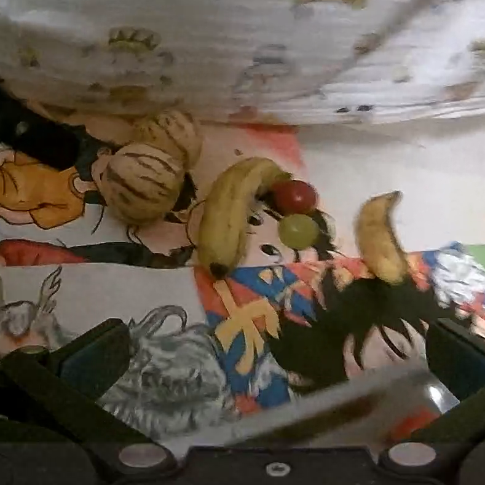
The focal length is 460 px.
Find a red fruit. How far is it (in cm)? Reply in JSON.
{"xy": [291, 195], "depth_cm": 34.1}
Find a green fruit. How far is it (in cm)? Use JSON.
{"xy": [298, 230], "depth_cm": 32.5}
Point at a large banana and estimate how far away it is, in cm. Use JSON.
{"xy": [223, 233], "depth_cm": 27.6}
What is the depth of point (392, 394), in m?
0.259
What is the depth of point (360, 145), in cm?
46.3
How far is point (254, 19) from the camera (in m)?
0.306
